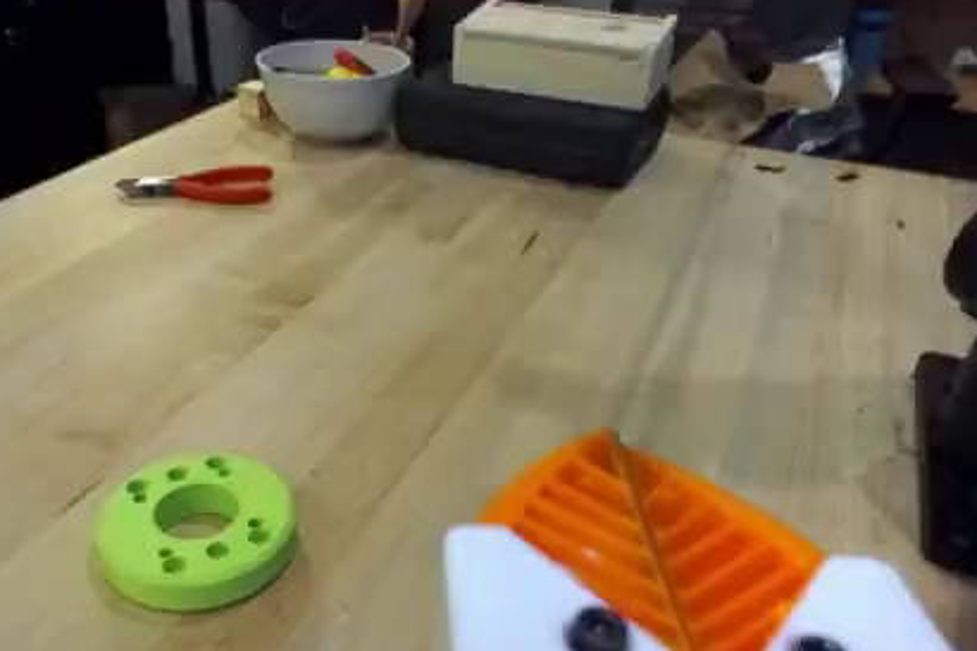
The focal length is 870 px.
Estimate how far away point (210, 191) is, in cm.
73.3
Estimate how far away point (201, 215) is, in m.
0.714
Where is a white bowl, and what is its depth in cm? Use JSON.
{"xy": [330, 89], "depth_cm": 79.9}
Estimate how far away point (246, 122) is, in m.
0.910
